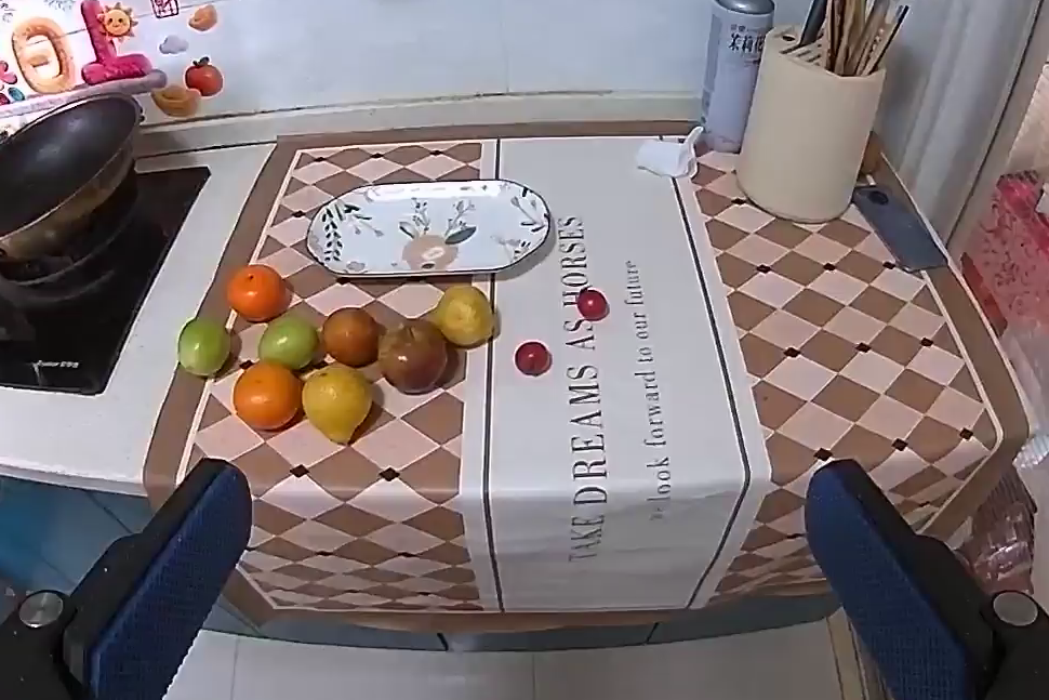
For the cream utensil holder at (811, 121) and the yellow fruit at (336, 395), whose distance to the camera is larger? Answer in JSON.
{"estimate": "cream utensil holder"}
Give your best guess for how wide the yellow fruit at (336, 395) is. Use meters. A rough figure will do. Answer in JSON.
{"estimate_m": 0.06}
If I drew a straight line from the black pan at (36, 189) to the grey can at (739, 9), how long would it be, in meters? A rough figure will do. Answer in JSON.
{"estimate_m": 0.98}
